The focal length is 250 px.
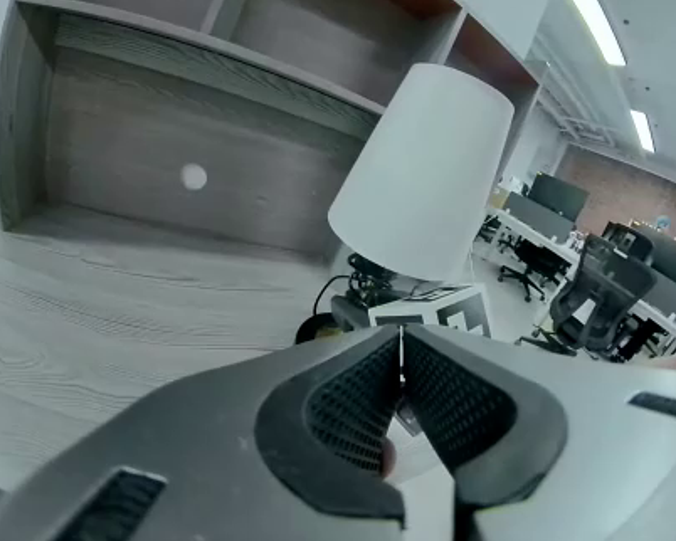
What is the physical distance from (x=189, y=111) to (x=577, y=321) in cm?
165.8

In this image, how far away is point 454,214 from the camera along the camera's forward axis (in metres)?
0.148

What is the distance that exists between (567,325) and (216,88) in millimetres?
1619

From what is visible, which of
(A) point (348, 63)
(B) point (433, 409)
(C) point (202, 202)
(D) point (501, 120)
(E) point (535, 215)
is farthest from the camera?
(E) point (535, 215)

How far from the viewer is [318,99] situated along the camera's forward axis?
0.925 ft

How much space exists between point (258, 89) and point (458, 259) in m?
0.302

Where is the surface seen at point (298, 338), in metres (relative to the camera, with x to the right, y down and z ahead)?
(-0.043, 0.074, 0.286)

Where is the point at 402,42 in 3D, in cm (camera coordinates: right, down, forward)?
(7.4, -30.8, 24.8)

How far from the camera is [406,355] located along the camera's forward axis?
10.8 centimetres

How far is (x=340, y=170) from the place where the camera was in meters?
0.360

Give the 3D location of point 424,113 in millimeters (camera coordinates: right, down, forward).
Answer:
(50, -95, 128)

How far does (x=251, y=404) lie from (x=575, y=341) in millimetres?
1537

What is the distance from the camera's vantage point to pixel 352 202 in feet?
0.559

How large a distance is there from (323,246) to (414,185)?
300mm

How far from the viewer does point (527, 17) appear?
0.773 feet

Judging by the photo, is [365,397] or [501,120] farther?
[501,120]

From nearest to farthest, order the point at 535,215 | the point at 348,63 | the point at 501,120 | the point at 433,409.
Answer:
the point at 433,409, the point at 501,120, the point at 348,63, the point at 535,215

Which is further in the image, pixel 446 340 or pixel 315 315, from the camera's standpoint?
pixel 315 315

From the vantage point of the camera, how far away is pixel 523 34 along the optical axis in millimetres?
258

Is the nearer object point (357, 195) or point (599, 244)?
point (357, 195)

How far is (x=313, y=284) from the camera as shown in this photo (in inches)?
15.18

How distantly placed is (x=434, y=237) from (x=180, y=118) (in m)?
0.339

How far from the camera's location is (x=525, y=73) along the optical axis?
22.3cm
